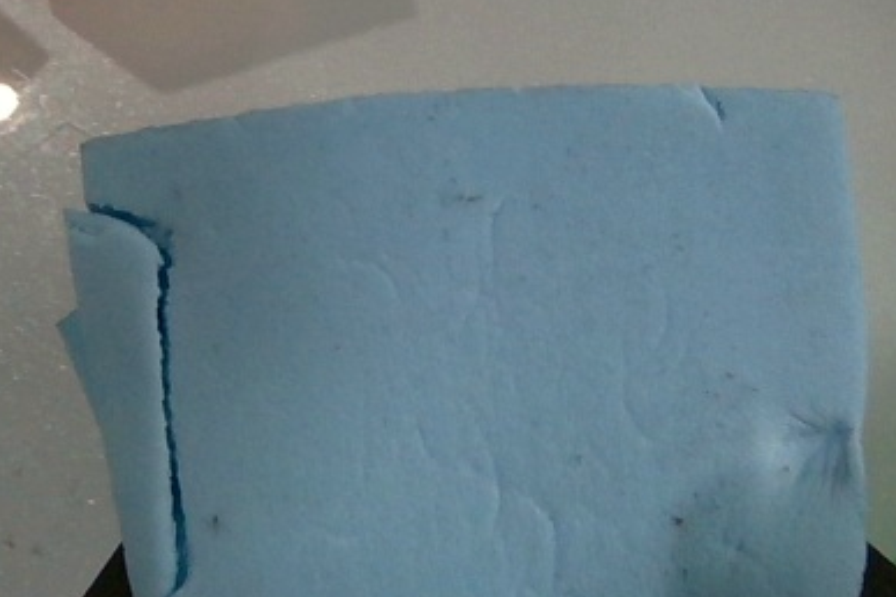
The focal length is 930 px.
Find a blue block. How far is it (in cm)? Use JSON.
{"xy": [475, 382], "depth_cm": 6.6}
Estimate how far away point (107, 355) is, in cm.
6.7
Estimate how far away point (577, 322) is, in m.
0.067
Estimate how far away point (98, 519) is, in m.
0.184
